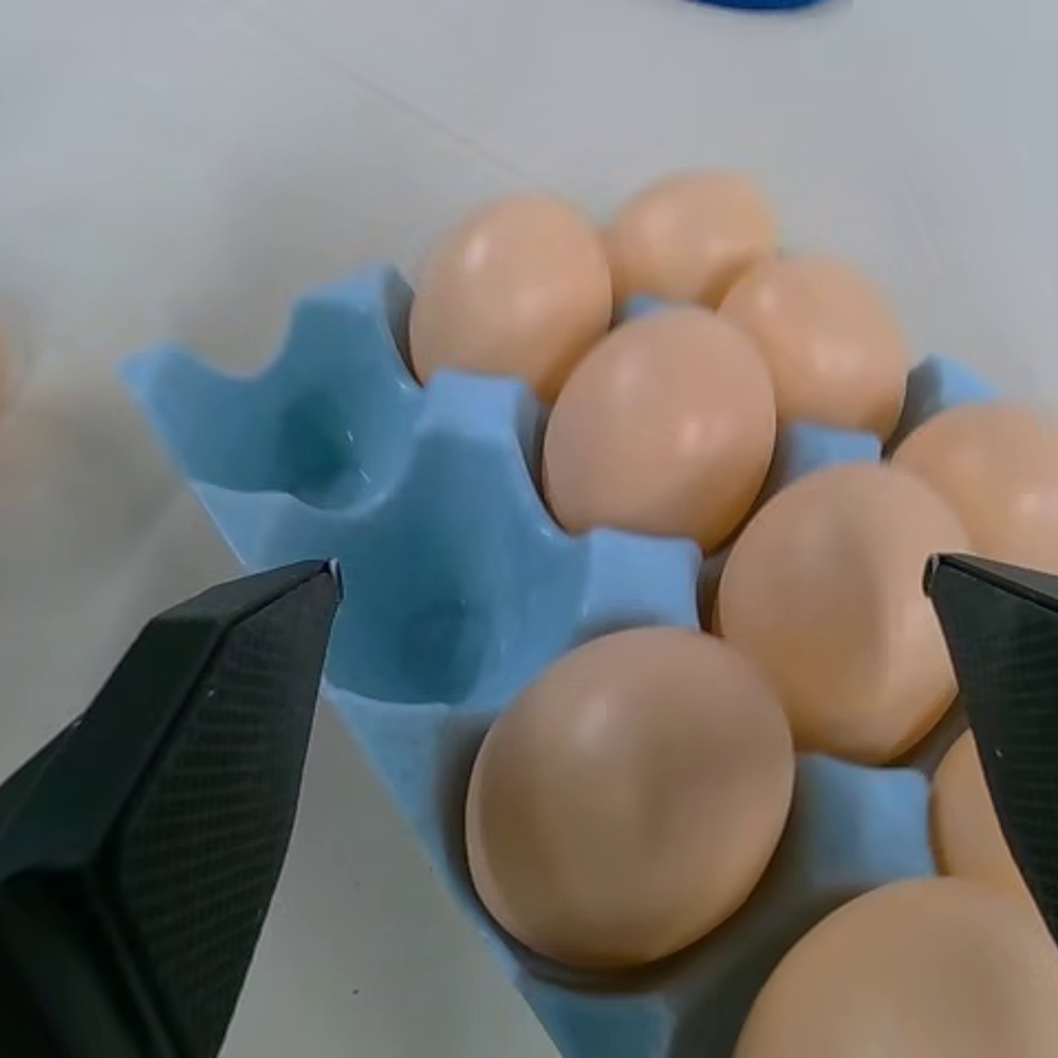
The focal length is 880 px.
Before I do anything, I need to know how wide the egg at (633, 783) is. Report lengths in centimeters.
4.8 centimeters

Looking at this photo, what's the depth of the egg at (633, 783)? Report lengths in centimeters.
11.6 centimeters

